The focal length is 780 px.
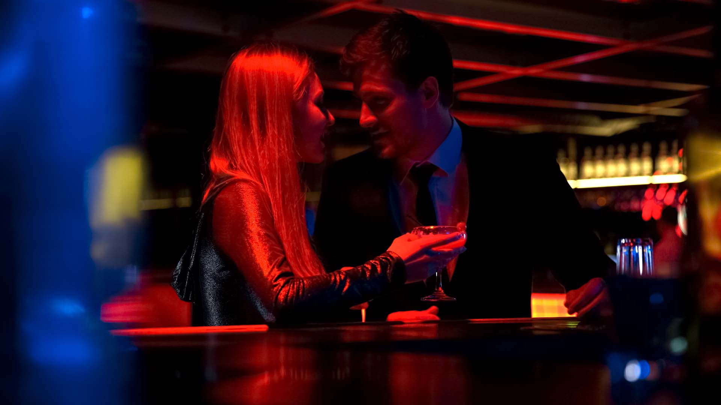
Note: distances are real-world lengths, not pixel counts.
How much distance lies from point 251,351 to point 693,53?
5.66 metres

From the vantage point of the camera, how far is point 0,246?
0.70 m

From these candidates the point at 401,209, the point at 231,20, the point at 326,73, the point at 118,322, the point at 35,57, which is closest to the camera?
the point at 35,57

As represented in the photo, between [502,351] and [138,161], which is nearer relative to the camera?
[502,351]

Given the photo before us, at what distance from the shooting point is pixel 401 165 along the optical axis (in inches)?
94.3

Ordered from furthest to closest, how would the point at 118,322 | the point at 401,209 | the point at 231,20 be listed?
the point at 231,20 → the point at 401,209 → the point at 118,322

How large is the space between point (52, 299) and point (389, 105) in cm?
166

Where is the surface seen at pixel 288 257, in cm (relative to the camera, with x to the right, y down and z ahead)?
(-16, 13, 177)

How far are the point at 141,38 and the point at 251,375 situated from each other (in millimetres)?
5117

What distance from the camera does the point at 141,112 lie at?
821 cm

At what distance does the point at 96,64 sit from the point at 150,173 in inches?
410

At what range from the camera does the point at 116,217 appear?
1154 millimetres

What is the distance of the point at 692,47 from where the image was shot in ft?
18.6

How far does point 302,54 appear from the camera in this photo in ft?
6.30

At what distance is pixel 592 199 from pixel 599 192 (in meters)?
0.11

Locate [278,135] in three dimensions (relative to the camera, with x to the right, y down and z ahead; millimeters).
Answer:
(-193, -158, 1830)

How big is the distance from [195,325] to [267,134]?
0.50 metres

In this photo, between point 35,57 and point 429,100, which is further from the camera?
point 429,100

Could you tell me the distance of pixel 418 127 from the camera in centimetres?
233

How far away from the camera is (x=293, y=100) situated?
1860 millimetres

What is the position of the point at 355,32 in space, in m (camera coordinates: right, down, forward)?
(-0.03, -1.18, 5.40)

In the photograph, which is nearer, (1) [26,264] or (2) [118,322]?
(1) [26,264]

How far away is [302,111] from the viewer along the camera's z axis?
1.90 m
